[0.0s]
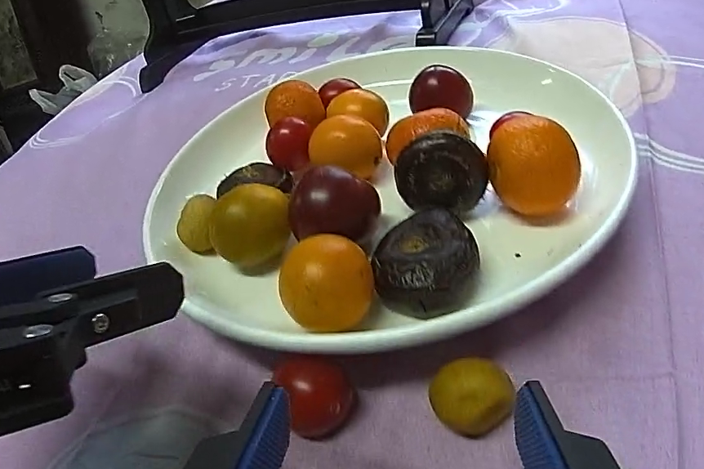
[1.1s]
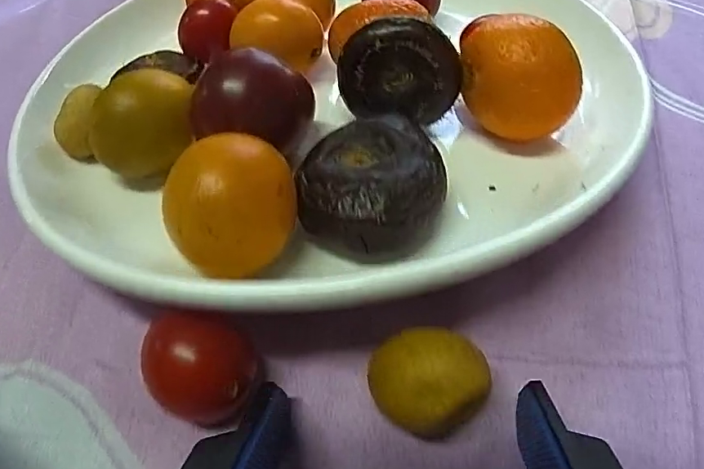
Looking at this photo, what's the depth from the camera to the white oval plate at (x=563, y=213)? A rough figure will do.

115 mm

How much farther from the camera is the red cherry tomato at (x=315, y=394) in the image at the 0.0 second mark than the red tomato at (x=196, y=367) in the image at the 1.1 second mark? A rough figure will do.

59 mm

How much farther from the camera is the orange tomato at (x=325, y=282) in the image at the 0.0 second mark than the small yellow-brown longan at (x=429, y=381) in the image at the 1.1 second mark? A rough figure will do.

70 mm

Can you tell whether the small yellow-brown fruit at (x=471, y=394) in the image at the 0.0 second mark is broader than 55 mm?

no

